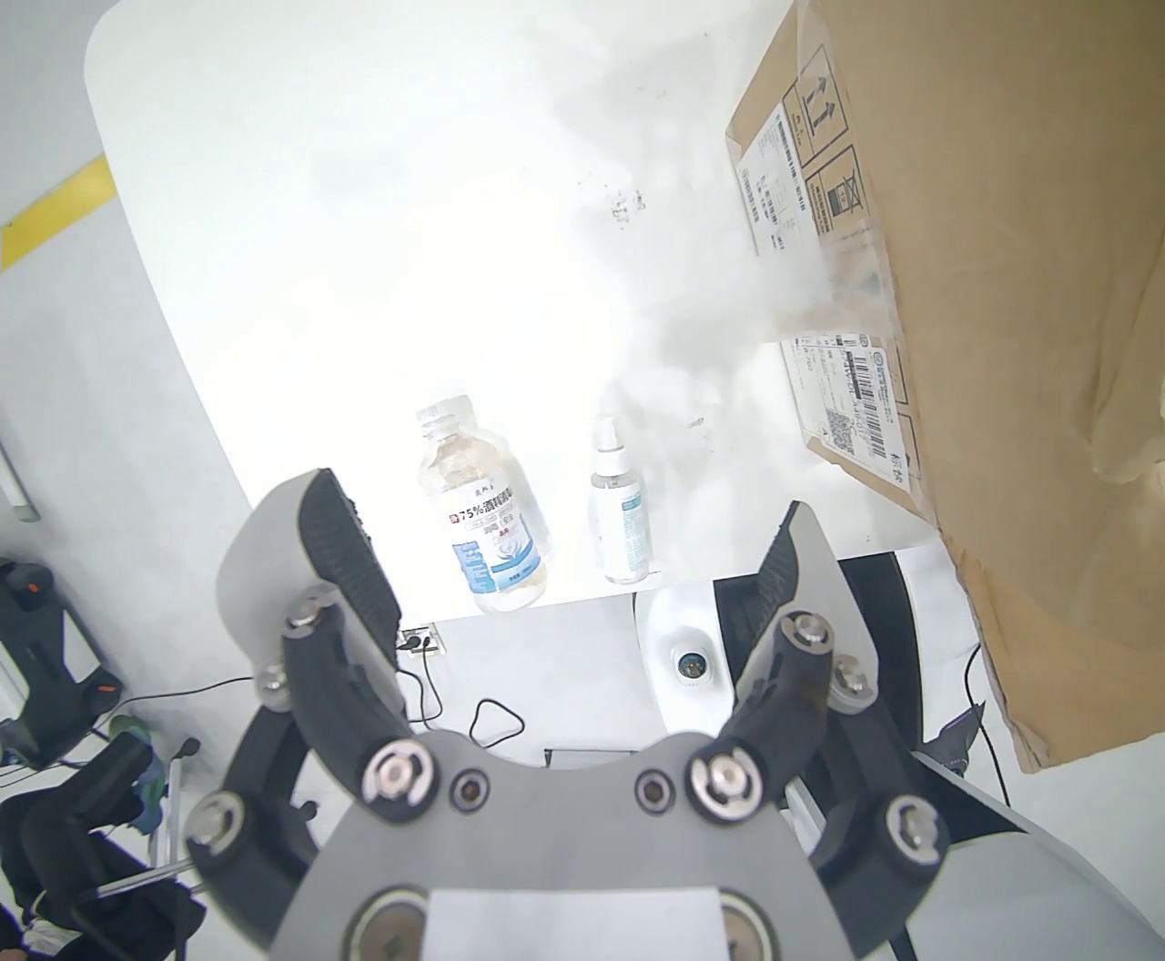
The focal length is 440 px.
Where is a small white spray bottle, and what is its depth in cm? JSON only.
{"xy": [619, 522], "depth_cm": 34.8}
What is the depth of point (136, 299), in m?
1.041
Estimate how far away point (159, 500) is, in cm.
119.2
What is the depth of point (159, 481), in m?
1.176
